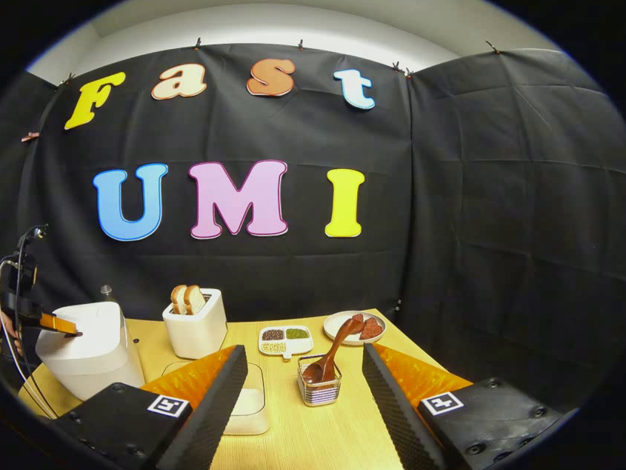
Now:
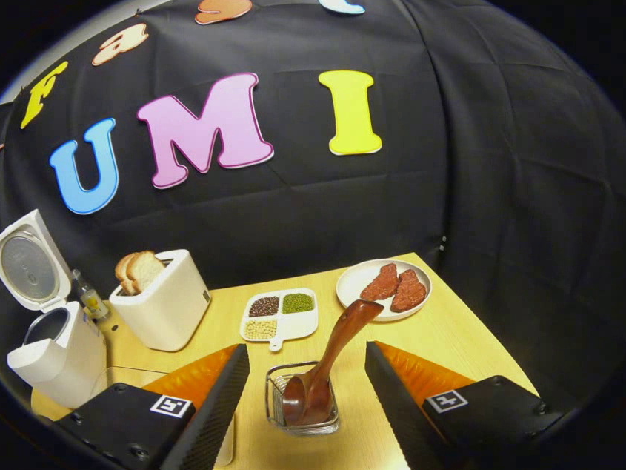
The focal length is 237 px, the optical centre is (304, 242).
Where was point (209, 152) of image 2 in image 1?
[241, 219]
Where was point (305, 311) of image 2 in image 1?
[303, 338]
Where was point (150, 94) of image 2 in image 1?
[202, 154]
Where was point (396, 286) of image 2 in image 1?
[363, 326]
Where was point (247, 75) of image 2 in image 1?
[279, 163]
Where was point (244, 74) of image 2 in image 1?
[277, 161]
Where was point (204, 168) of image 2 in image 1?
[234, 231]
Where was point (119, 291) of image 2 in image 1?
[170, 310]
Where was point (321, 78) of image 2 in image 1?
[329, 174]
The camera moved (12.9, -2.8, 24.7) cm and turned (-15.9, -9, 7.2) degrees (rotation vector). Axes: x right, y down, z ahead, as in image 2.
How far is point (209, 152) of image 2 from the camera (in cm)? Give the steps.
In image 1: (241, 219)
Lens distortion: too large to triangulate
Estimated depth ≈ 54.4 cm
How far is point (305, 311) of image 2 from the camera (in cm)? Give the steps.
In image 1: (303, 338)
Lens distortion: too large to triangulate
Estimated depth ≈ 45.1 cm
